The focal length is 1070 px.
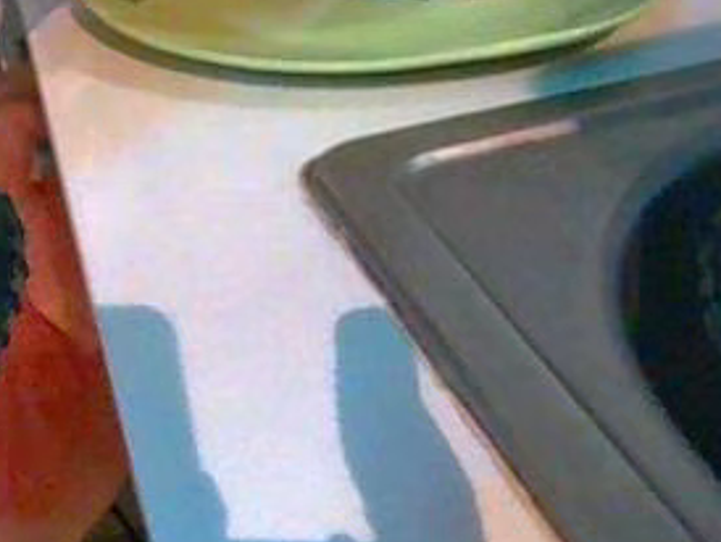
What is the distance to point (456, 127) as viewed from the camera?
0.305m

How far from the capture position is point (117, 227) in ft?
0.916

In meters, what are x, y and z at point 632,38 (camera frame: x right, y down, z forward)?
(0.092, -0.079, 0.358)

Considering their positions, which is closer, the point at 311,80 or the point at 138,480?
the point at 138,480

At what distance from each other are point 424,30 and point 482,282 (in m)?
0.143

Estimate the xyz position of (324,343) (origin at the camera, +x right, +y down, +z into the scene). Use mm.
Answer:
(-8, 15, 230)

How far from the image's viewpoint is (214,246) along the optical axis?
26.7cm

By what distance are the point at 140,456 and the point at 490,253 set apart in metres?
0.094

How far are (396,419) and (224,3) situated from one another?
0.236 meters

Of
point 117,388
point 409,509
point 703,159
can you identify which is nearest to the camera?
point 409,509

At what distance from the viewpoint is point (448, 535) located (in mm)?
185

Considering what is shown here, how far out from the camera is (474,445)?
202 millimetres

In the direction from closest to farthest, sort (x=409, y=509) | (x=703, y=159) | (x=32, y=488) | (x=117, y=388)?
(x=409, y=509)
(x=117, y=388)
(x=703, y=159)
(x=32, y=488)

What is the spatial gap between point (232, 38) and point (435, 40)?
72 mm

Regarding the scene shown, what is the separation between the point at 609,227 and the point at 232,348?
0.100 m

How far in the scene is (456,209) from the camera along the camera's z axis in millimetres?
271

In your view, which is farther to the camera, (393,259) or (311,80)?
(311,80)

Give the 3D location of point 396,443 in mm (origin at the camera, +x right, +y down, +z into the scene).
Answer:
(6, 31, 204)

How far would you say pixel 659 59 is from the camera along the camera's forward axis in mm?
344

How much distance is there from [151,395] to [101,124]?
139mm

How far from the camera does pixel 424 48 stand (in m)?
0.344

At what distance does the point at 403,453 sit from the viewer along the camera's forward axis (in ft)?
0.660

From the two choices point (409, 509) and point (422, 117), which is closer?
point (409, 509)
